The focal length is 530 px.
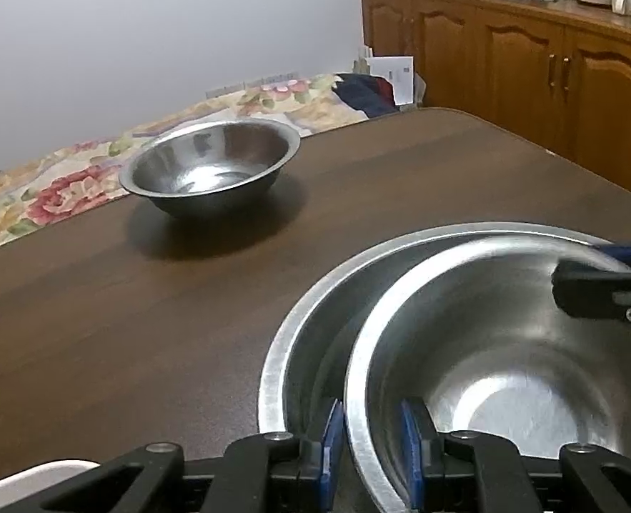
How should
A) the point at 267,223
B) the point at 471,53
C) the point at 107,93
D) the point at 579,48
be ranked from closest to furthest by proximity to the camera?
the point at 267,223 → the point at 579,48 → the point at 471,53 → the point at 107,93

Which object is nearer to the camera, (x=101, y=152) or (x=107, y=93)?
(x=101, y=152)

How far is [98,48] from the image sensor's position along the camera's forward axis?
1.732 meters

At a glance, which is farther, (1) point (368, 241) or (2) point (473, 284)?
(1) point (368, 241)

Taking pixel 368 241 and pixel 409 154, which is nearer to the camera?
pixel 368 241

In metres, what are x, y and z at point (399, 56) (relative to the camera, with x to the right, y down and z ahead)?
(0.312, -0.792, 1.973)

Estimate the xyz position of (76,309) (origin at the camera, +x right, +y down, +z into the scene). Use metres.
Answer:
(-0.140, 0.029, 0.287)

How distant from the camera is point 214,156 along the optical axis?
0.399m

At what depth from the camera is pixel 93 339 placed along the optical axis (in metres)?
0.264

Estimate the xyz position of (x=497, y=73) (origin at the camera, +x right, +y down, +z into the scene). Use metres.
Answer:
(0.550, -0.575, 1.515)

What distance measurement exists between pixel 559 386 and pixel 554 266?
4.5cm

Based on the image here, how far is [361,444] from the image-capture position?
12.5cm

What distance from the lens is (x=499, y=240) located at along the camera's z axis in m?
0.181

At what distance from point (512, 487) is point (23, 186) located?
1.294m

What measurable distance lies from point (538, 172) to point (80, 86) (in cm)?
183.2

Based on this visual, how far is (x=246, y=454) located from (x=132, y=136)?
51.78 inches

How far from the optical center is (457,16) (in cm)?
158.5

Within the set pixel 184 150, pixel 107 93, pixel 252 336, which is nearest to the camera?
pixel 252 336

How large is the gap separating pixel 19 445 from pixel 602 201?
1.239ft

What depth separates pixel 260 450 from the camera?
0.315 ft

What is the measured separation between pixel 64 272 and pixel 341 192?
196 millimetres

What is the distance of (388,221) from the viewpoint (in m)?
0.328

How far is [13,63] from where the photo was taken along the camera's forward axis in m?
1.601
